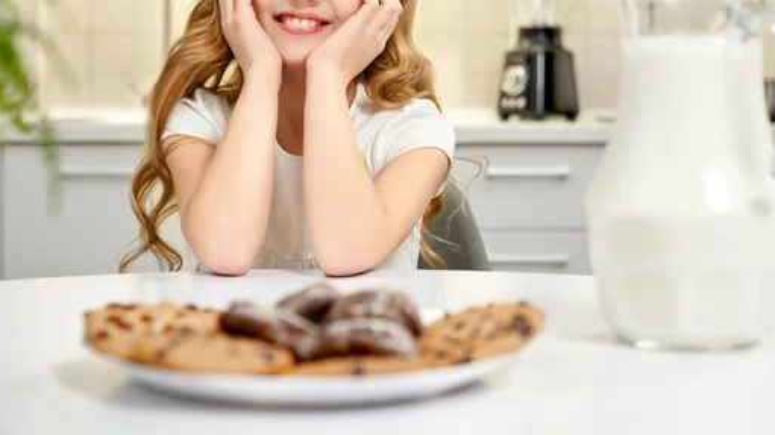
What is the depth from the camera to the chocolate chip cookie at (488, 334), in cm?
73.7
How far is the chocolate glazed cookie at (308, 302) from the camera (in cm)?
76.1
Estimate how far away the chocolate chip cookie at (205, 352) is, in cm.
66.9
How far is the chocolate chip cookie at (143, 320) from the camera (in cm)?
74.2
